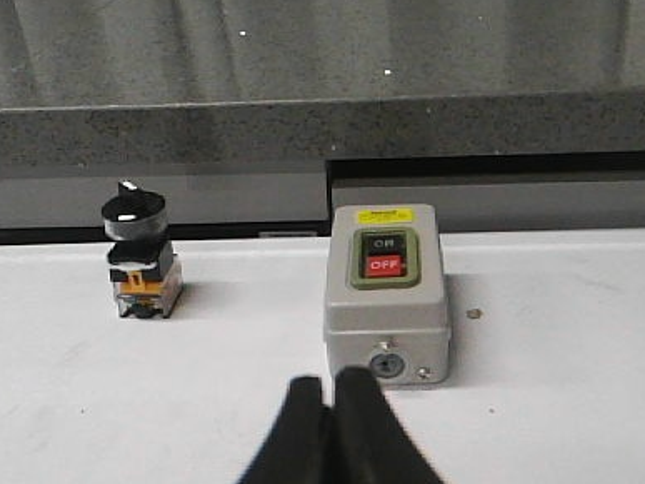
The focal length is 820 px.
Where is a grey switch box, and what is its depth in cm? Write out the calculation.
Position in the image: (385, 289)
Edges: (325, 294), (445, 294)
Apparent size = 445 − 325 = 120 px
True size ≈ 5.6 cm
Depth = focal length × true size ÷ apparent size = 820 × 5.6 ÷ 120 = 38.3 cm
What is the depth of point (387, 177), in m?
0.520
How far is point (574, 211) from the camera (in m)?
0.520
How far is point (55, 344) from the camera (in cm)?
44.8
